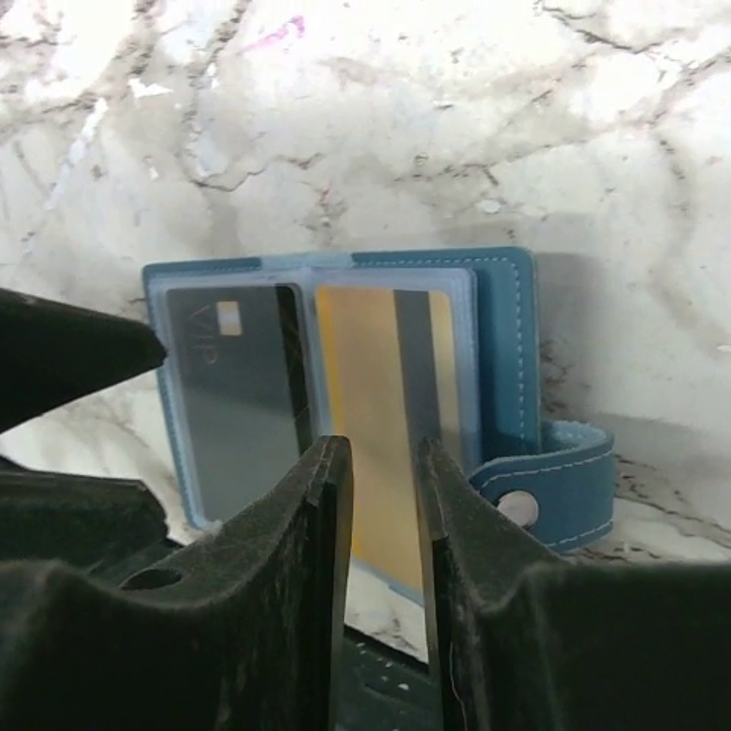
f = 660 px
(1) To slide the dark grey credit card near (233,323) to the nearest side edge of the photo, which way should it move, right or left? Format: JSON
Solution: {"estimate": "left"}
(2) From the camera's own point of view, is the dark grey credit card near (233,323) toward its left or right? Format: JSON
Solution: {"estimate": "left"}
